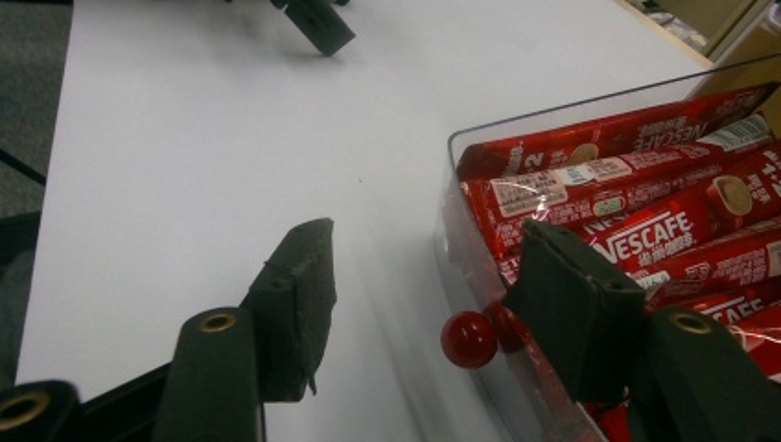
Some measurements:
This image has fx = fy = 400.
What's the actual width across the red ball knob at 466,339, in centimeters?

about 1.6 cm

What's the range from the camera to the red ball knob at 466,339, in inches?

about 4.7 in

